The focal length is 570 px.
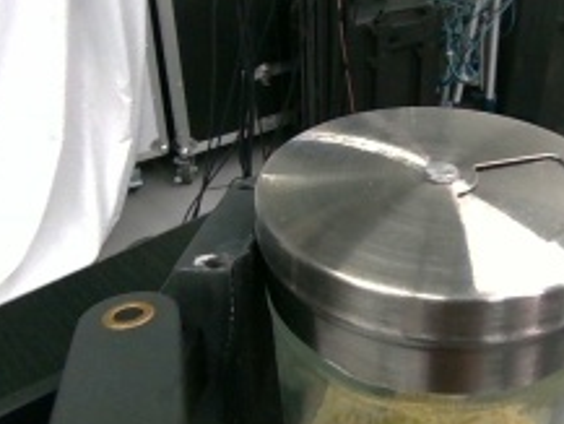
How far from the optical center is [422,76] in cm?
194.6

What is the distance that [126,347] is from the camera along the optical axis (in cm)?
6.5

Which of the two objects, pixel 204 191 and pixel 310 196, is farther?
pixel 204 191

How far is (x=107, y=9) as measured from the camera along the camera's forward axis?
5.090ft

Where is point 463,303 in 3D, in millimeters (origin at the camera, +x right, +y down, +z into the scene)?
(20, 10, 60)

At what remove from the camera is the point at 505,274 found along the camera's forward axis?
6.2 centimetres

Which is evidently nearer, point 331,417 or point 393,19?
point 331,417

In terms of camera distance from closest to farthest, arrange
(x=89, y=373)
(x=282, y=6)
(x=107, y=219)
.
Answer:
(x=89, y=373)
(x=107, y=219)
(x=282, y=6)

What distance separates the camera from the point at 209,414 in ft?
0.257

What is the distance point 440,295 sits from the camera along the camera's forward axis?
60 mm

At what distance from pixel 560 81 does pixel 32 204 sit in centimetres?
188.0

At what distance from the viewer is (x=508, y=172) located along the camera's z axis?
0.254 feet

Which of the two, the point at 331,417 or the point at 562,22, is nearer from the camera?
the point at 331,417

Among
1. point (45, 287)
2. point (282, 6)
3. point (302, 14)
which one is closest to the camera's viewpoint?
point (45, 287)

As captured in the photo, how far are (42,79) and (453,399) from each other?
161.6 cm

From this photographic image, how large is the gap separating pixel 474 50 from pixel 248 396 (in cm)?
223.9

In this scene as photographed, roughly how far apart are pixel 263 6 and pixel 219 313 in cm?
194.6

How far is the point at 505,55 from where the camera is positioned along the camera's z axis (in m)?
2.132

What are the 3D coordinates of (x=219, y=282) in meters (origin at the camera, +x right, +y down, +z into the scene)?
(-0.007, 0.009, 0.072)

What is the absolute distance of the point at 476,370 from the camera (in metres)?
0.063

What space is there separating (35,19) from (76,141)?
31.9cm

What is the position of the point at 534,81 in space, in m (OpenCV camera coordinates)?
(0.989, -0.510, 2.077)

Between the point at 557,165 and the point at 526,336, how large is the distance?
0.030 metres
